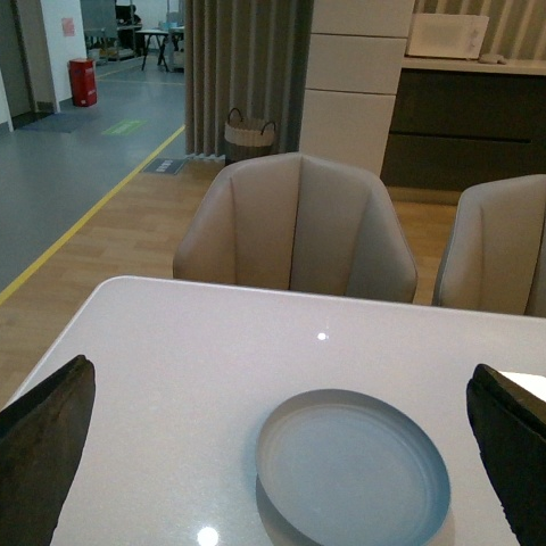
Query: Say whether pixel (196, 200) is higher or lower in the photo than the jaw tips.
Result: In the photo, pixel (196, 200) appears higher than the jaw tips.
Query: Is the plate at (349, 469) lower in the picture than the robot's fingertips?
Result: Yes.
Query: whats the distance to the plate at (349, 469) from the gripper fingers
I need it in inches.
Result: The fingertips are 17.4 inches from the plate at (349, 469).
